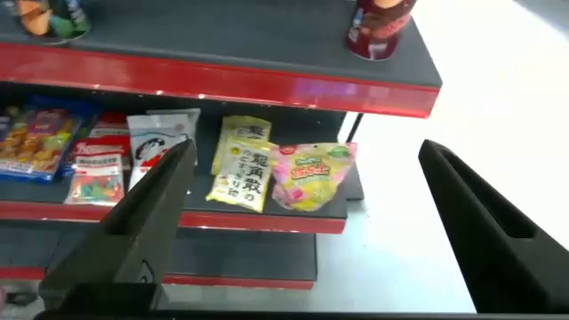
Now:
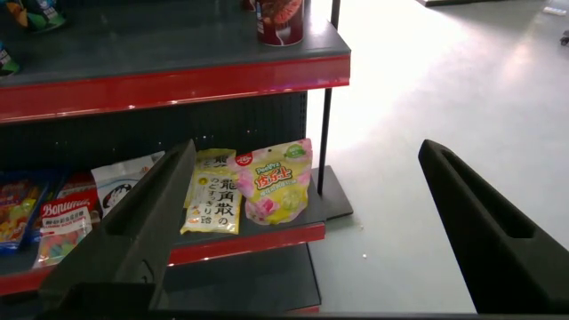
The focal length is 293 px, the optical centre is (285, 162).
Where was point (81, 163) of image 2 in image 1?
[115, 102]
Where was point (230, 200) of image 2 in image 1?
[259, 177]
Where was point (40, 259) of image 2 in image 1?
[71, 195]
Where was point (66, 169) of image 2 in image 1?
[100, 106]
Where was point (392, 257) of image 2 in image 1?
[391, 250]
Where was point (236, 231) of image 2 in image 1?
[260, 210]
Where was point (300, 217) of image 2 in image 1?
[324, 209]
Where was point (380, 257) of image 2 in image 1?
[379, 247]
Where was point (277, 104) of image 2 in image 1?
hidden
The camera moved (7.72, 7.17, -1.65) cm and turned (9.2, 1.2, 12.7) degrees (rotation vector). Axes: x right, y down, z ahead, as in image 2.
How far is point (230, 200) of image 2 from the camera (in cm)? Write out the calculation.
In image 1: (259, 177)
Lens distortion: small
Corrected for the turn = (259, 177) rotated by (-9.2, -1.2, -12.7) degrees = (261, 231)
Shift in x = 261 − 230 = 31 px
Pixels from centre = 261 − 285 = -24 px
Depth = (focal length × move right − pixels from centre × move ahead) / shift = (293 × 7.72 − (-24) × (-1.65)) / 31 = (2261.96 − 39.6) / 31 = 2222.36 / 31 = 71.7 cm
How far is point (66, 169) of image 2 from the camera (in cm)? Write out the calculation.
In image 1: (100, 106)
Lens distortion: small
Corrected for the turn = (100, 106) rotated by (-9.2, -1.2, -12.7) degrees = (90, 196)
Shift in y = 196 − 169 = 27 px
Pixels from centre = 196 − 162 = 34 px
Depth = (focal length × move down − pixels from centre × move ahead) / shift = (293 × 7.17 − 34 × (-1.65)) / 27 = (2100.81 − (-56.1)) / 27 = 2156.91 / 27 = 79.9 cm
